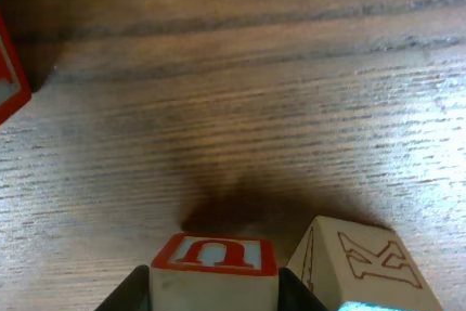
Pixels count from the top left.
In gripper coordinates, the vertical delta from the gripper's pointing axis to the red-bordered block at (x=204, y=254) is 11 millimeters up.
